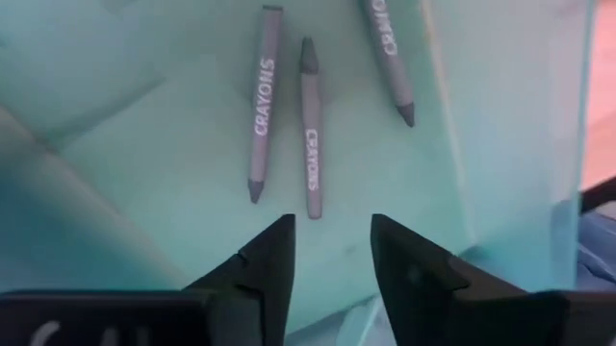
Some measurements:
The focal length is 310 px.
Approaching the short grey crayon @ (386, 44): gripper up or down in frame? -> up
If we drive the gripper forward 7.8 cm, do the fingertips stop short of the point where they'd be even with the short grey crayon @ (386, 44)? (Y/N) -> N
Are the gripper's fingertips right or left of the small grey crayon @ (309, 61) from this viewpoint? -> right
For the gripper to line itself up with the short grey crayon @ (386, 44), does it need to move left or right? -> right
